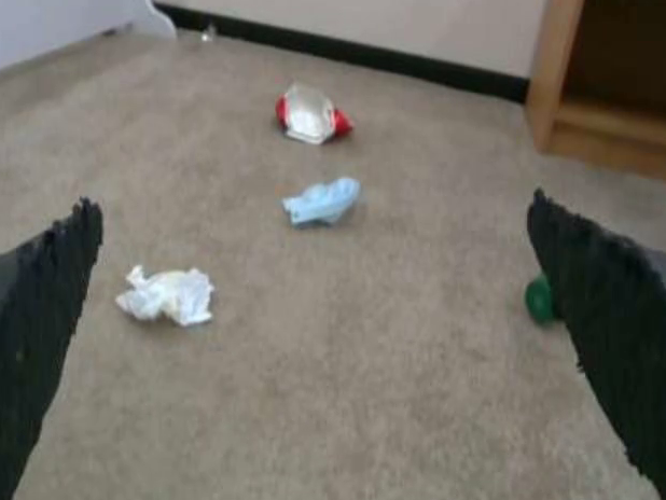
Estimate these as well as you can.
the point at (x=183, y=266) vs the point at (x=153, y=144), which is further away Answer: point at (x=153, y=144)
How far from the camera would you say the point at (x=383, y=151) is, in centimetres? A rough figure will do. Number only. Answer: 105
which one is more distant the point at (x=8, y=186) or the point at (x=216, y=446) Answer: point at (x=8, y=186)
Depth estimate for the point at (x=579, y=63), please. I need it in centimetres. A rough figure will do. Number only. Answer: 137
